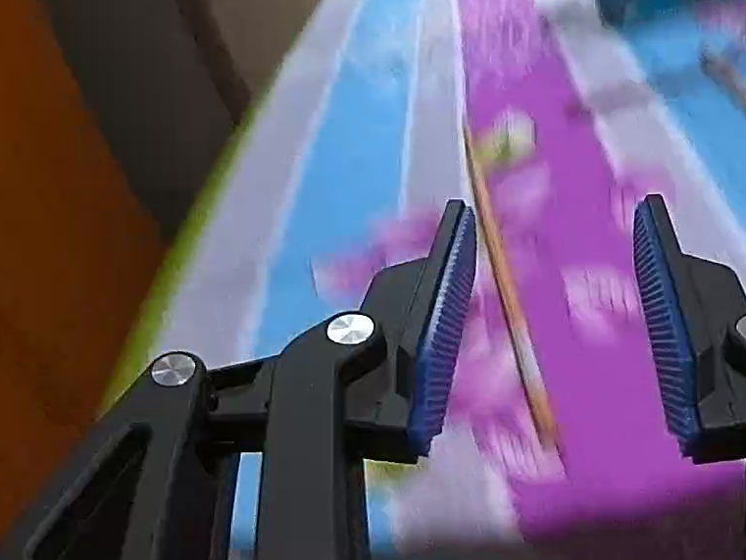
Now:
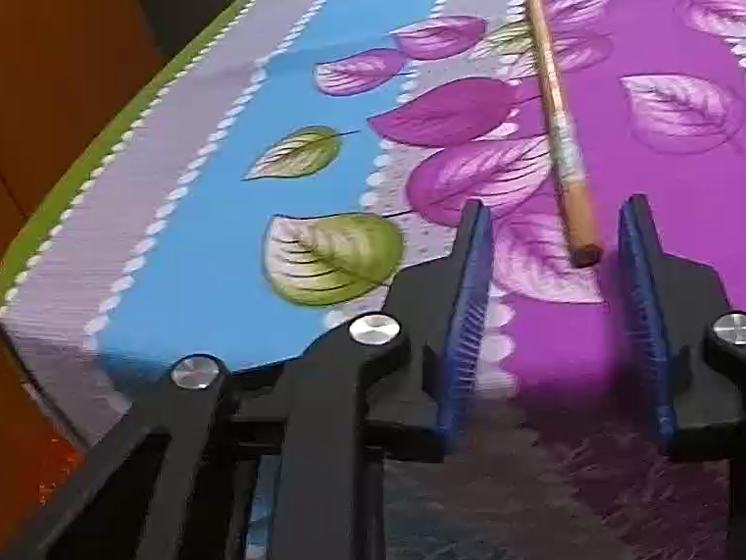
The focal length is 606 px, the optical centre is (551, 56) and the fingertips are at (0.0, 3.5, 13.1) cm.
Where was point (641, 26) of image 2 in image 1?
[574, 225]
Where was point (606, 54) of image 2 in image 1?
[548, 258]
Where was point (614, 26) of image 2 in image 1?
[552, 228]
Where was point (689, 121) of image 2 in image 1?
[616, 328]
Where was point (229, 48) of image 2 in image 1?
[227, 243]
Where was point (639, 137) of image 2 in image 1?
[579, 341]
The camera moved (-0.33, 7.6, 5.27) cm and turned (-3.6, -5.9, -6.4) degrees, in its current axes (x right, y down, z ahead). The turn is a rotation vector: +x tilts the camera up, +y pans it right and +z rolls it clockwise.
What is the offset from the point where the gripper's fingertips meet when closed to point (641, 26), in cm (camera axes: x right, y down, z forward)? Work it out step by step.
Match in image 1: (574, 225)
Lens distortion: small
Corrected for the turn = (574, 225) rotated by (3.6, 5.9, 6.4) degrees = (619, 191)
Parallax in y = 191 - 26 = 165 px
Pixels from centre = 191 - 56 = 135 px
Depth = (focal length * move down - pixels from centre * move ahead) / parallax = (606 * 7.6 - 135 * 5.27) / 165 = (4605.6 - 711.45) / 165 = 3894.15 / 165 = 23.6 cm
Right of the camera = (x - centre x) * depth / focal length = (641 - 551) * 23.6 / 606 = 3.5 cm
Down from the camera = (y - centre y) * depth / focal length = (26 - 56) * 23.6 / 606 = -1.2 cm
From the fingertips = (right, down, depth) - fingertips = (3.5, -1.2, 23.6) - (0.0, 3.5, 13.1) = (3.5, -4.7, 10.5) cm
Would closing now pinch that exact spot? no
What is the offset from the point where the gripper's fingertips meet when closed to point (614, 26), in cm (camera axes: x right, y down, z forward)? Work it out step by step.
Match in image 1: (552, 228)
Lens distortion: small
Corrected for the turn = (552, 228) rotated by (3.6, 5.9, 6.4) degrees = (597, 191)
Parallax in y = 191 - 26 = 165 px
Pixels from centre = 191 - 56 = 135 px
Depth = (focal length * move down - pixels from centre * move ahead) / parallax = (606 * 7.6 - 135 * 5.27) / 165 = (4605.6 - 711.45) / 165 = 3894.15 / 165 = 23.6 cm
Right of the camera = (x - centre x) * depth / focal length = (614 - 551) * 23.6 / 606 = 2.5 cm
Down from the camera = (y - centre y) * depth / focal length = (26 - 56) * 23.6 / 606 = -1.2 cm
From the fingertips = (right, down, depth) - fingertips = (2.5, -1.2, 23.6) - (0.0, 3.5, 13.1) = (2.5, -4.7, 10.5) cm
Would closing now pinch that exact spot? no
